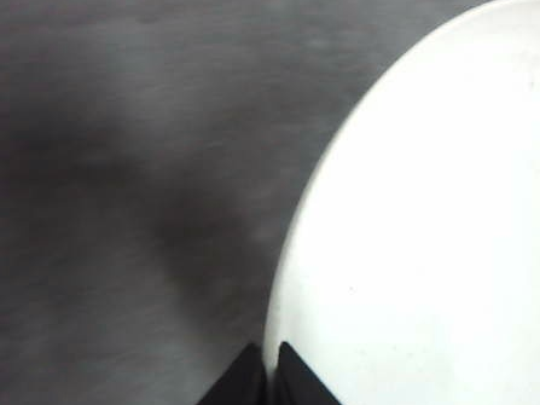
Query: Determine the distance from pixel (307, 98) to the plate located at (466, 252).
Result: It comes to 0.209 m.
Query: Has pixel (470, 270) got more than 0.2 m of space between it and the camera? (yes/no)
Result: no
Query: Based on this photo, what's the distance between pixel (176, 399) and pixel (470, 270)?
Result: Around 0.163 m.
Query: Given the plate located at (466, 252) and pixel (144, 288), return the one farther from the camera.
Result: I think pixel (144, 288).
